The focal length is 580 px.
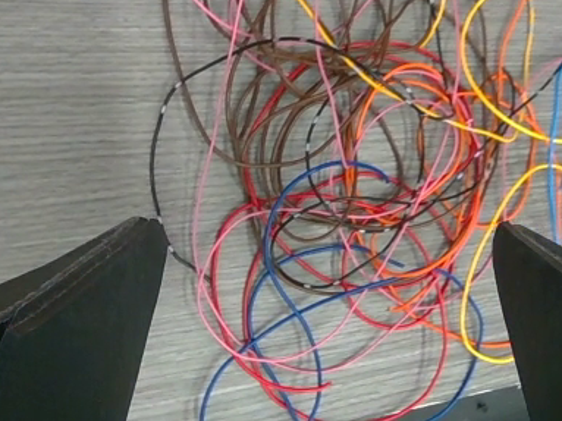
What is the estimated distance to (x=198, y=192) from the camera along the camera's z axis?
0.26 meters

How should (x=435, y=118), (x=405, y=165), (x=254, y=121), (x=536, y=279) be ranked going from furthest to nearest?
(x=405, y=165) → (x=254, y=121) → (x=435, y=118) → (x=536, y=279)

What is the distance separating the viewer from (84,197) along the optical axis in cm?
24.5

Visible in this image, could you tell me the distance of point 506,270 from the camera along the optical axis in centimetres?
13.4

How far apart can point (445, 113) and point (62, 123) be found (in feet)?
0.58

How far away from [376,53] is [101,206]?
139mm

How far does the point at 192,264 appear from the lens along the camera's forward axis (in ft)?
0.85

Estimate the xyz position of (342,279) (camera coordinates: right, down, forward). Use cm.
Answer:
(2.8, 3.1, 26.0)

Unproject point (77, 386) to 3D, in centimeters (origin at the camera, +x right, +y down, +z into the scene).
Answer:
(-3.5, 3.0, 10.6)

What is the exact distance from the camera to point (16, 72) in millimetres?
233

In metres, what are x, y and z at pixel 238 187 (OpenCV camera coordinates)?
(-0.019, -0.011, 0.261)

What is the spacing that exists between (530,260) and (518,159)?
0.20 metres

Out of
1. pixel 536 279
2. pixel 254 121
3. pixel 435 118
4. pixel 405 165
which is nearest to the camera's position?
pixel 536 279

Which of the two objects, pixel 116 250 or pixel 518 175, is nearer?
pixel 116 250

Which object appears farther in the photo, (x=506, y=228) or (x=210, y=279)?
(x=210, y=279)

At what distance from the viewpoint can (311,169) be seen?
245 millimetres

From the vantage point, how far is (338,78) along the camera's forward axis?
0.863 ft

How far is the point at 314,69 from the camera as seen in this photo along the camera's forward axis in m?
0.26

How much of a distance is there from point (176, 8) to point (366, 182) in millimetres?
117

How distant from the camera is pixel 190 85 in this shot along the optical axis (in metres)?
0.25

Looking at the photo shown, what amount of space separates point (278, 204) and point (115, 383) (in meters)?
0.14

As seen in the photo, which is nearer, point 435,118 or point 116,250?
point 116,250

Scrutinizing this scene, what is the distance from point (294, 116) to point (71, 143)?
0.309ft
